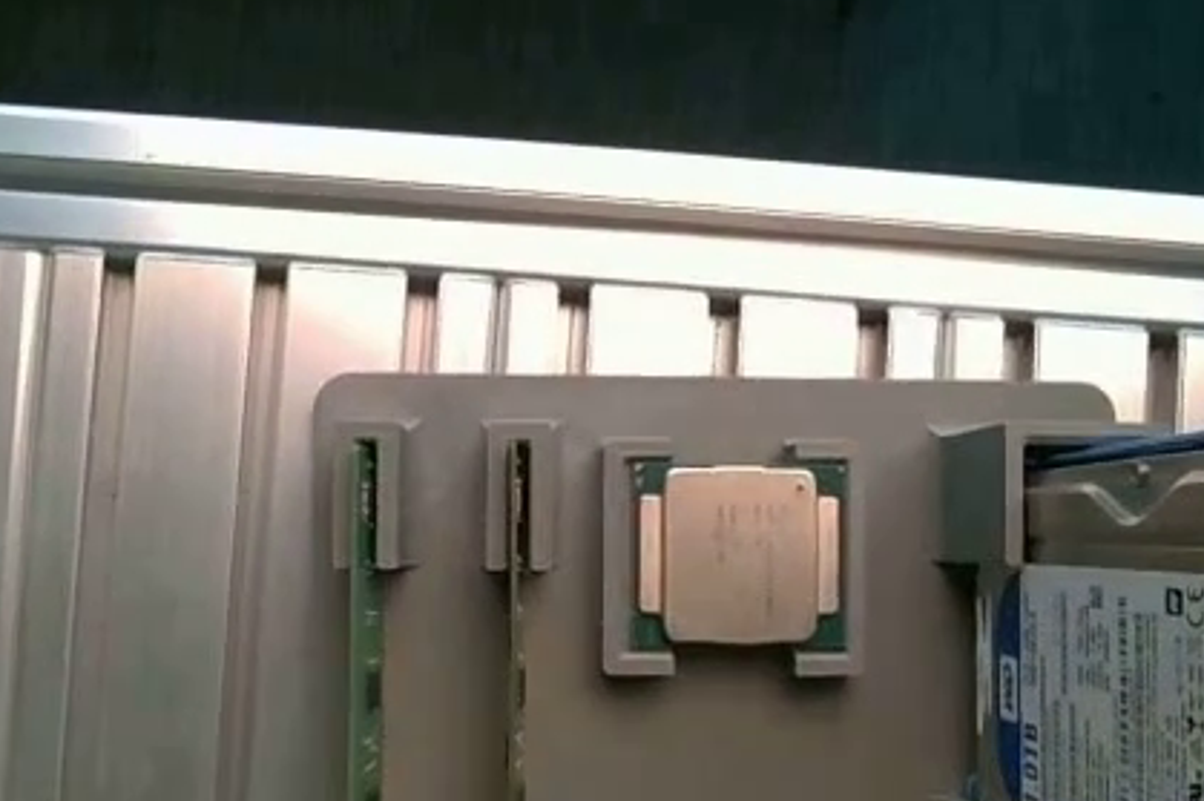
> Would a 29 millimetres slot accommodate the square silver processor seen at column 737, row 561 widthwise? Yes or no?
No.
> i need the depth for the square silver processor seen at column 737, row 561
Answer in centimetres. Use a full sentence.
Along the camera's viewing axis, the square silver processor seen at column 737, row 561 is 27.6 centimetres out.
